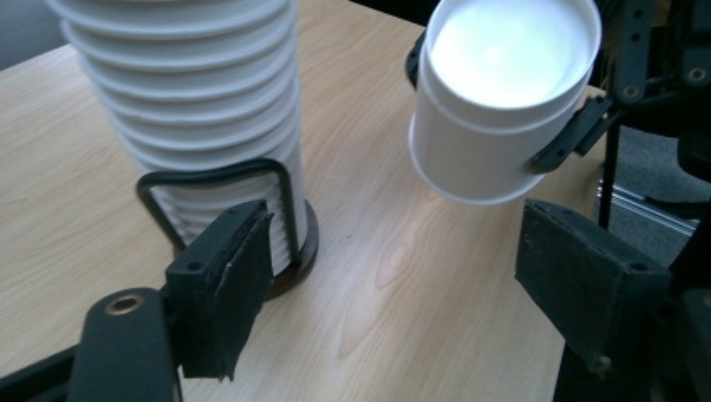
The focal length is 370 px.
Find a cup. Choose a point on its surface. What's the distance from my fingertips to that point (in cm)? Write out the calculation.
Where the fingertips would meet: at (386, 225), depth ≈ 11.4 cm
Cup: at (510, 51), depth ≈ 14.0 cm
Forward = object depth - fingertip depth = 14.0 - 11.4 = 2.6 cm
Right of the fingertips ≈ 5.0 cm
Down from the fingertips ≈ -6.6 cm
Total distance = sqrt(forward^2 + right^2 + down^2) = sqrt(2.6^2 + 5.0^2 + (-6.6)^2) = 8.7 cm
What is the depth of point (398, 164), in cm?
35.0
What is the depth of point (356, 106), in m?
0.40
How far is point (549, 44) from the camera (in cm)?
13.6
